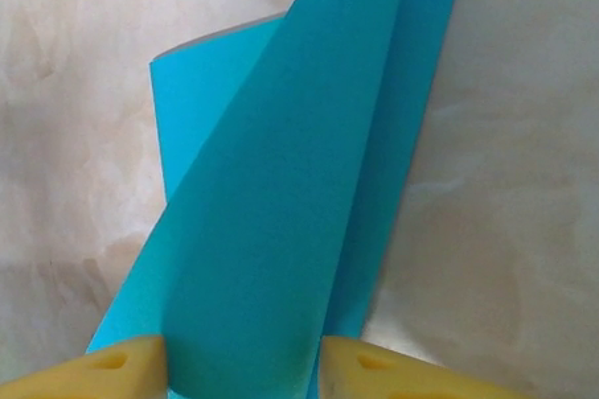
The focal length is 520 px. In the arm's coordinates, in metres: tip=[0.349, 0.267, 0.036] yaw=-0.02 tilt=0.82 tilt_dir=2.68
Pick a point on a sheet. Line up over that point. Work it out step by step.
Sheet: pixel (292, 239)
Going straight down, the gripper lands at: (244, 361)
Gap right in the image: about 0.009 m
Gap up in the image: about 0.024 m
Image right, in the arm's axes = (cos(yaw), sin(yaw)) = (cos(-0.02), sin(-0.02)) = (1.000, -0.020)
Image up, in the arm's axes = (-sin(yaw), cos(yaw)) = (0.020, 1.000)
Move = gap right * image right + gap up * image up = 0.009 * (1.000, -0.020) + 0.024 * (0.020, 1.000) = (0.009, 0.024) m
Goal = tip + move = (0.349, 0.267) + (0.009, 0.024) = (0.358, 0.291) m
Length of the move = sqrt(0.009^2 + 0.024^2) = 0.026 m
Lined up already (within 0.02 m)? 0.026 >= 0.02, so no
